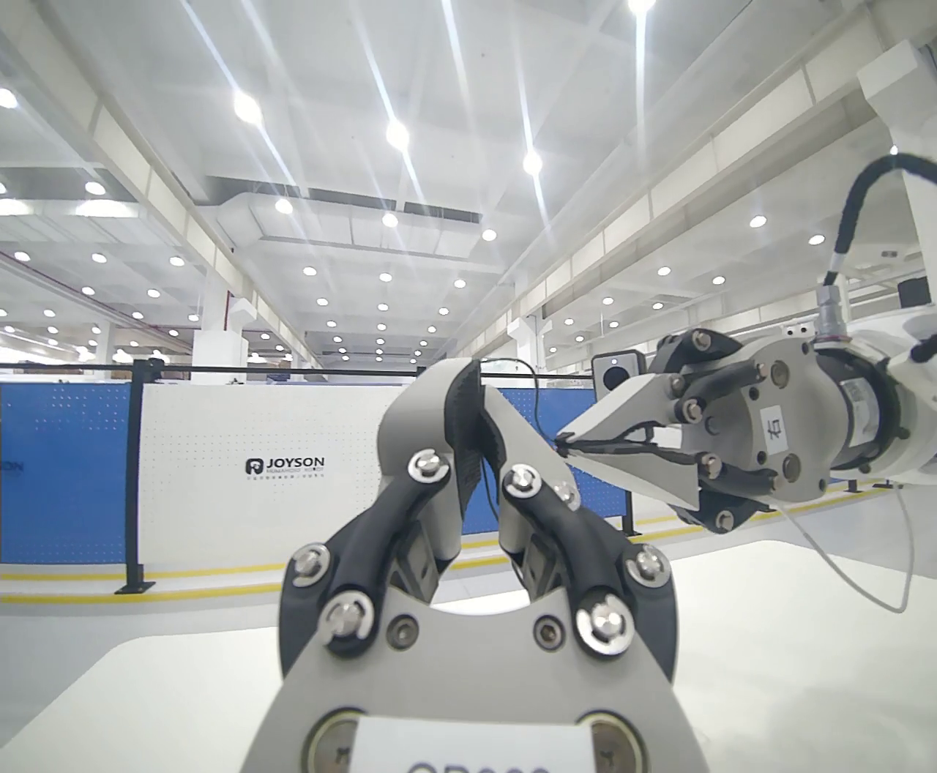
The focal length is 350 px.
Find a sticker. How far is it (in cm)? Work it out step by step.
Pixel: (772, 419)
Opposite edges: (770, 406), (778, 453)
Apparent span = sqrt((778 - 770)^2 + (453 - 406)^2) = 48 px
True span: about 1.9 cm
Depth = focal length * true span / apparent span = 350 * 1.9 / 48 = 13.9 cm
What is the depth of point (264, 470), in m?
1.847
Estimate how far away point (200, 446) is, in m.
1.770
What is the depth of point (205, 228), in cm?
443.2
